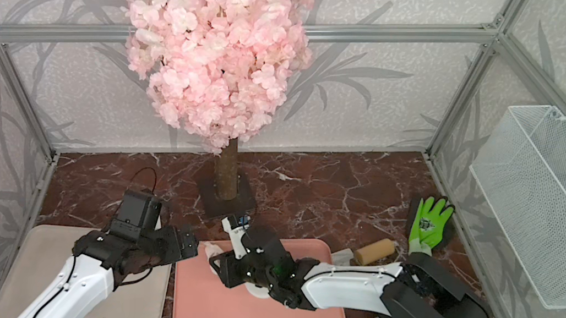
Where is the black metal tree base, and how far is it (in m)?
(243, 202), 1.110 m
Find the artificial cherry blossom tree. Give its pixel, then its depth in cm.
(220, 80), 67.9 cm
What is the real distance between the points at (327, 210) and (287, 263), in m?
0.402
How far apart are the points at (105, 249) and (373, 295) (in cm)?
37.3
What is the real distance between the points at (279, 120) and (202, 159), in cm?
25.8
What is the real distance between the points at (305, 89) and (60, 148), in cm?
76.2
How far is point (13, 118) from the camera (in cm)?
109.1
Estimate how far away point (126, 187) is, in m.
1.147
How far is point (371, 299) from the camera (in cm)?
55.5
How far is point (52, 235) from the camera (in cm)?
104.2
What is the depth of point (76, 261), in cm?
54.9
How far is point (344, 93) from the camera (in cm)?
112.8
